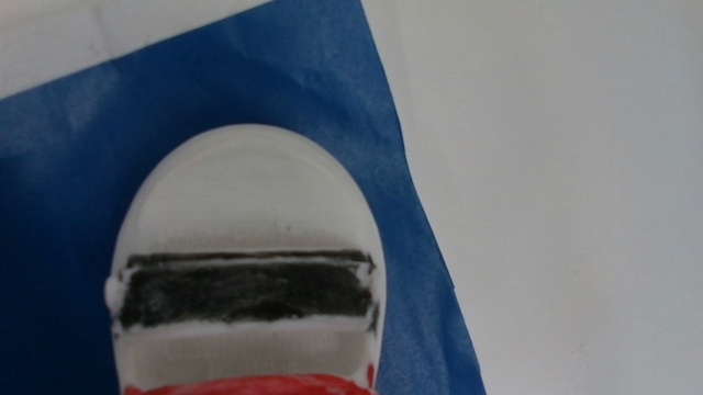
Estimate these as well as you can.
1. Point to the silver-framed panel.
No silver-framed panel in view, so I can't say.
2. Camera-to-spot at pixel <214, 181> range?
The camera is 10.2 centimetres from the spot at pixel <214, 181>.
3. How far do you reckon the spot at pixel <349, 33> is from the can @ <165, 123>?
I don't see the can anywhere in the frame.
